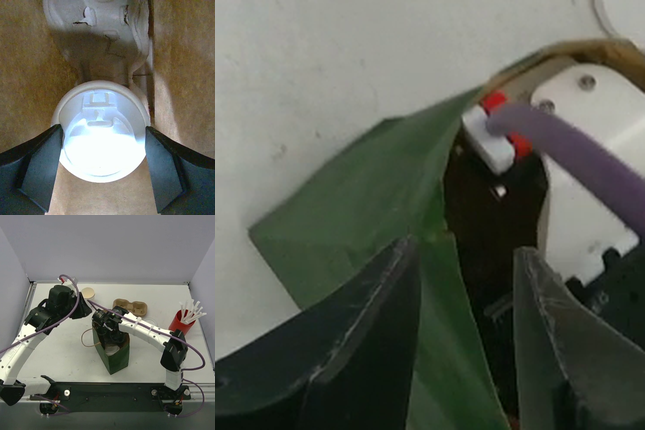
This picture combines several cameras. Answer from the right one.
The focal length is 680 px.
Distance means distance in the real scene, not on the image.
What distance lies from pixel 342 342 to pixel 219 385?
0.020m

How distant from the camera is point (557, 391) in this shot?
0.076 m

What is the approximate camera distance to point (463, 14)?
0.486 metres

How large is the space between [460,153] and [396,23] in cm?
26.8

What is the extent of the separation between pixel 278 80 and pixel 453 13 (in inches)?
5.33

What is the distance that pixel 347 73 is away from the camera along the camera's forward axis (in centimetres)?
45.3

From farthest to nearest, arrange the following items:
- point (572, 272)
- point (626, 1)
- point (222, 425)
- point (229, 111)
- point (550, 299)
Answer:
point (626, 1) > point (229, 111) > point (572, 272) > point (550, 299) > point (222, 425)

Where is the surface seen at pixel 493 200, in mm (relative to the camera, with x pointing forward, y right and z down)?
(231, 22, -5)

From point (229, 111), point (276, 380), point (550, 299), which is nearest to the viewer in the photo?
point (276, 380)

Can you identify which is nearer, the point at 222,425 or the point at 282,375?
the point at 222,425

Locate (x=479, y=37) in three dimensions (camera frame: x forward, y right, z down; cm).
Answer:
(49.2, 3.6, -13.0)

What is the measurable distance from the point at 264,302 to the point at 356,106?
0.455 feet

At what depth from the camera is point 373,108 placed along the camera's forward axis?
0.461 metres

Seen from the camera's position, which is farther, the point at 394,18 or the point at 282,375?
the point at 394,18

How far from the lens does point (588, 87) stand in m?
0.228

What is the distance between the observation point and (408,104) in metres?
0.472

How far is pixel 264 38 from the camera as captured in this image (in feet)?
1.414

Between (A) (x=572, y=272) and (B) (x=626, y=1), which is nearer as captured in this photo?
(A) (x=572, y=272)

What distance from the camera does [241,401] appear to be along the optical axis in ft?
0.221

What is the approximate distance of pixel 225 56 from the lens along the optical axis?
1.386 ft

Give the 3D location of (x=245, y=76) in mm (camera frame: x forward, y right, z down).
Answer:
(427, -113, -86)

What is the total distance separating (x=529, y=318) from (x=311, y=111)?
1.181 feet

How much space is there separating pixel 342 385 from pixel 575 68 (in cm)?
17.7
